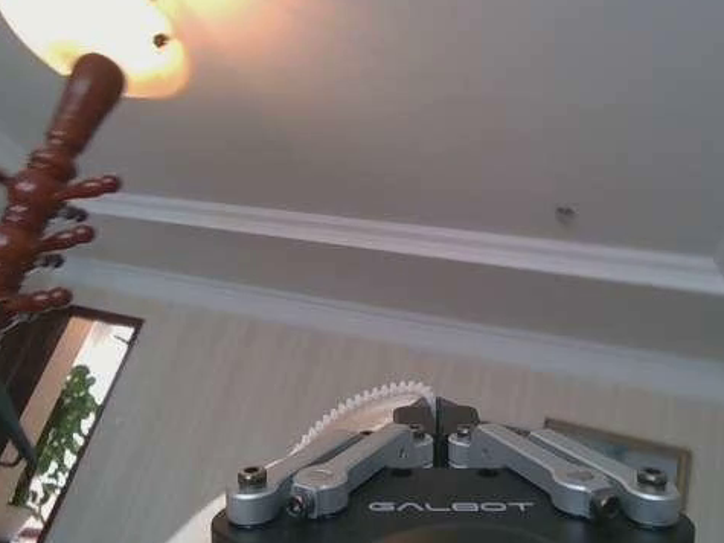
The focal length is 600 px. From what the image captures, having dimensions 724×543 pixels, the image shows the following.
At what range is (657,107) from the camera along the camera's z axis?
186.3 centimetres

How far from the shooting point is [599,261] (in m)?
2.77

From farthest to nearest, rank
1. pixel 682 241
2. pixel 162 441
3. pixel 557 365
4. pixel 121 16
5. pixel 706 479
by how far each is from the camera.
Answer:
pixel 162 441
pixel 557 365
pixel 706 479
pixel 682 241
pixel 121 16

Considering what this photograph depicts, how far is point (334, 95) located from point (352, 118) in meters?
0.14

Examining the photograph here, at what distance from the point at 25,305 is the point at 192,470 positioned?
3511 mm

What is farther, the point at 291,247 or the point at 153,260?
the point at 153,260

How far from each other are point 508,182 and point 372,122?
627 millimetres

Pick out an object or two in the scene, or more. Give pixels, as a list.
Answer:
- pale hem (355, 403)
- clothes hanger (20, 229)

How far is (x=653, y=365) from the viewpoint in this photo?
344.5 centimetres

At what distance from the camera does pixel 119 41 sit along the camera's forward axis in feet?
5.67

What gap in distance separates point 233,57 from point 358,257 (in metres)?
1.40

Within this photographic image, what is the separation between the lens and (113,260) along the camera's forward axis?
4894mm

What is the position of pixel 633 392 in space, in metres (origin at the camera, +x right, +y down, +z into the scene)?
(1.607, 0.719, 3.411)

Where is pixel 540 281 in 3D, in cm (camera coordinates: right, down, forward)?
(91.1, 5.2, 298.8)

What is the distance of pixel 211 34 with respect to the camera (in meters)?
2.21

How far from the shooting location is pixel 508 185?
2.52 meters

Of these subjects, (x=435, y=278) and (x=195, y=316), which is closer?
(x=435, y=278)

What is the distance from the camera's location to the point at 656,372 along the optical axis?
11.211 feet
